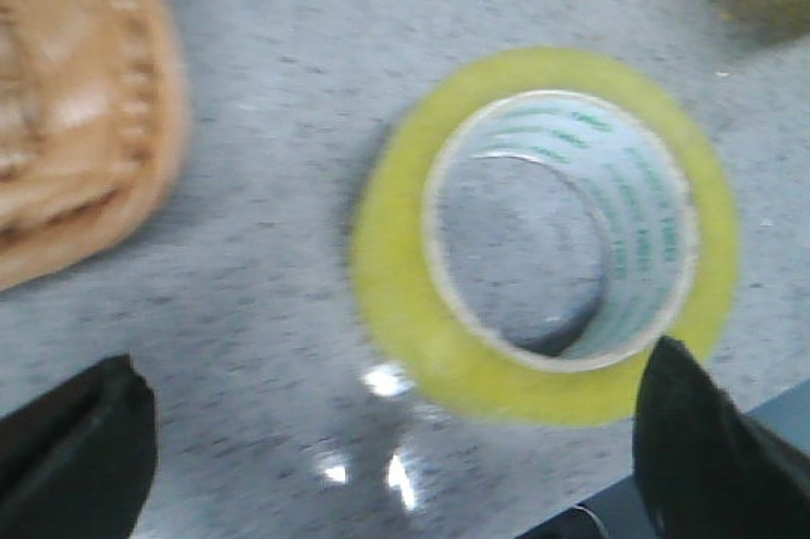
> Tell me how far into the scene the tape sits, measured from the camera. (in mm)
224
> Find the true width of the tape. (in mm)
113
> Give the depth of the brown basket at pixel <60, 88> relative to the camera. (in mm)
199
